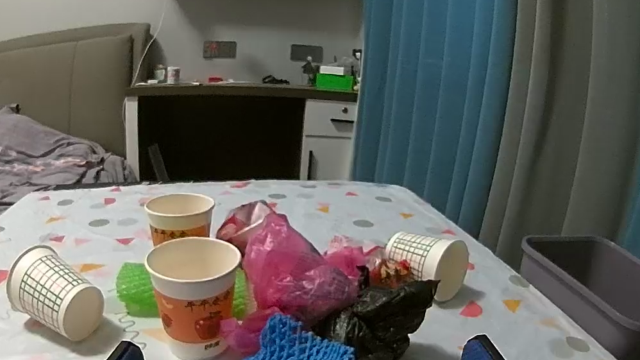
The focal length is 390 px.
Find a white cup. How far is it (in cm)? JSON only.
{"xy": [45, 289], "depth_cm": 27.0}
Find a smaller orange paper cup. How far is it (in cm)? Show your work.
Position in the image: (192, 309)
Edges: (154, 292), (232, 304)
Apparent span = sqrt((232 - 154)^2 + (304 - 292)^2) = 79 px
Actual span ≈ 5.7 cm
Distance from the camera = focal length * actual span / apparent span = 390 * 5.7 / 79 = 28.1 cm
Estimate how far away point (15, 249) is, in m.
0.420
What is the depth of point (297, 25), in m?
1.890
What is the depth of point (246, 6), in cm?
178.9
